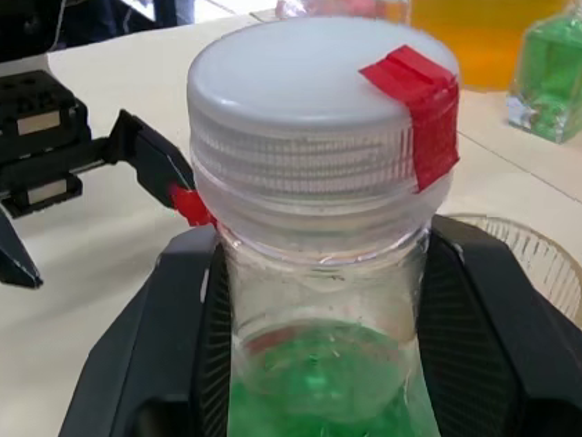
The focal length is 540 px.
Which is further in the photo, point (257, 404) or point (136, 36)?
point (136, 36)

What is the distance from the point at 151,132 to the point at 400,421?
19.5 centimetres

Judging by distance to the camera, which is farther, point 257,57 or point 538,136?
point 538,136

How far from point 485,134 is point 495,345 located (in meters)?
0.44

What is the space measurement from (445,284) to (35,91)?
220 mm

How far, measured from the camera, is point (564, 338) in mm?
64

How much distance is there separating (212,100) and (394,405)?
0.07 metres

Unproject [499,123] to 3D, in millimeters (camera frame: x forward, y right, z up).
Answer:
(482, 184, 84)

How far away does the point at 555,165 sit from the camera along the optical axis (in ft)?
1.40

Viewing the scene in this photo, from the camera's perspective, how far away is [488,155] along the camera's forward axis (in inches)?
17.34

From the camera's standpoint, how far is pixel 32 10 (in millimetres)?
205

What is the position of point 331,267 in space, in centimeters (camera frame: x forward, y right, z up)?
(7.6, 0.5, -0.7)

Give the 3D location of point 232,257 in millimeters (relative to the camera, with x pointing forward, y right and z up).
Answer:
(84, -9, -6)

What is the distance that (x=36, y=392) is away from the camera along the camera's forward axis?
0.26 meters

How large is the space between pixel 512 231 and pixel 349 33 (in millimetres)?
163

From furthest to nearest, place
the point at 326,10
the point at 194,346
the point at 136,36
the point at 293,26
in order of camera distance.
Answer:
the point at 136,36 > the point at 326,10 > the point at 293,26 > the point at 194,346

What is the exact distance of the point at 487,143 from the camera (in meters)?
0.46

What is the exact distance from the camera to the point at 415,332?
0.308 ft

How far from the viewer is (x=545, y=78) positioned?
437mm

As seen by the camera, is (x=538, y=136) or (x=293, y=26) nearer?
(x=293, y=26)

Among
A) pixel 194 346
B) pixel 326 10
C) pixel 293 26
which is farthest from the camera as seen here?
pixel 326 10

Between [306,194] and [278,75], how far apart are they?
17mm

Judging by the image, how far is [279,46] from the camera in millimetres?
81
